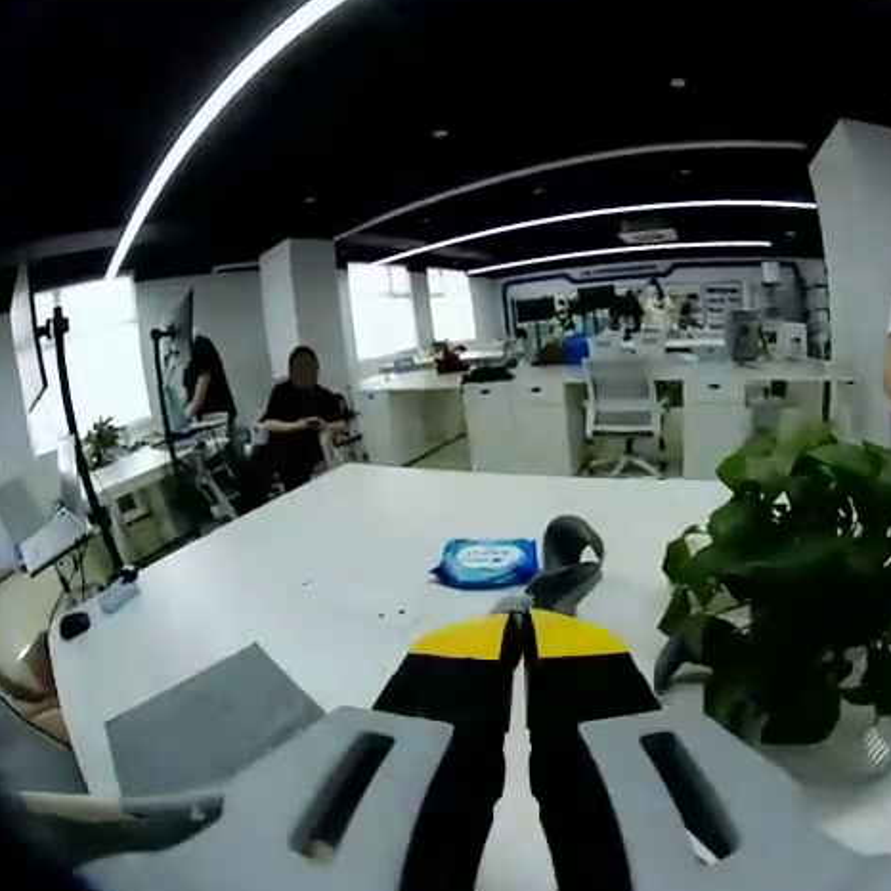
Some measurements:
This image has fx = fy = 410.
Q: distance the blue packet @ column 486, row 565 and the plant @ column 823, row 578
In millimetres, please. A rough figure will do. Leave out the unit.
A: 523
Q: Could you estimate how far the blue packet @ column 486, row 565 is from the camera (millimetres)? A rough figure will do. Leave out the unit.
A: 643
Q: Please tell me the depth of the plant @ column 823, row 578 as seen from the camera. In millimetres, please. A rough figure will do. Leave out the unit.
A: 198
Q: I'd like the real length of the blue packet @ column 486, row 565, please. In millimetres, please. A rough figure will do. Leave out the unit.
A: 168
